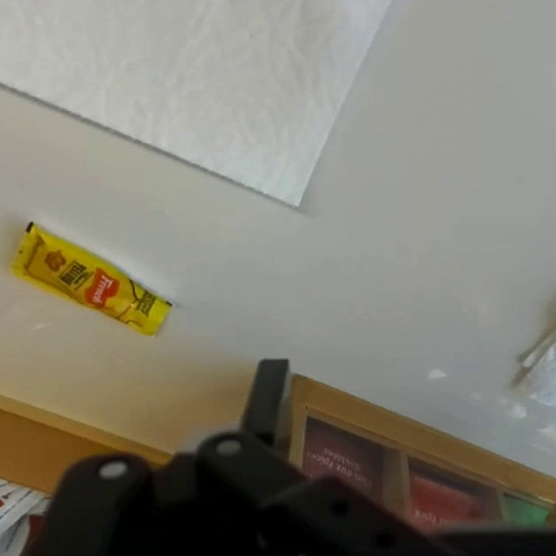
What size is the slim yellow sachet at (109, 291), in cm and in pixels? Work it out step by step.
Real size ≈ 7.8 cm
Endpoints: (20, 246), (163, 319)
Size in the image = √((163 − 20)² + (319 − 246)²) = 161 px
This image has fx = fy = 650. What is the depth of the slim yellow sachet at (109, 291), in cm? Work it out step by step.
Depth = focal length × real size ÷ size in the image = 650 × 7.8 ÷ 161 = 31.5 cm
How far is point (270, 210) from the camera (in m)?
0.310
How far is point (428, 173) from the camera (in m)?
0.299
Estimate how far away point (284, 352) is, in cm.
36.2
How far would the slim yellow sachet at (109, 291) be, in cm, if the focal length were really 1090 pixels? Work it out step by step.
Depth = focal length × real size ÷ size in the image = 1090 × 7.8 ÷ 161 = 52.8 cm
